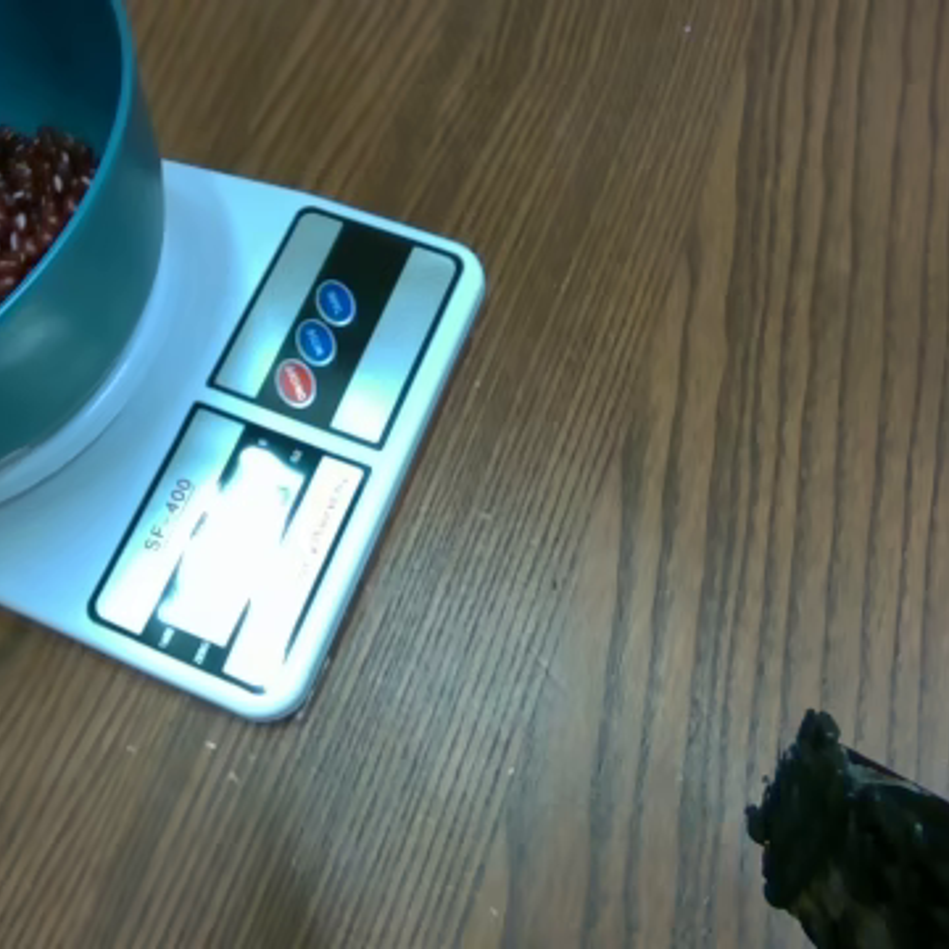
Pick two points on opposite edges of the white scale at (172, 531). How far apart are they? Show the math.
Real size ≈ 15.0 cm
Edges: (49, 626), (252, 182)
Size in the image = √((252 − 49)² + (626 − 182)²) = 488 px
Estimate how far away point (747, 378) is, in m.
0.246
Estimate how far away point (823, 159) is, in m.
0.270
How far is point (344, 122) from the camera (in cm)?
31.0
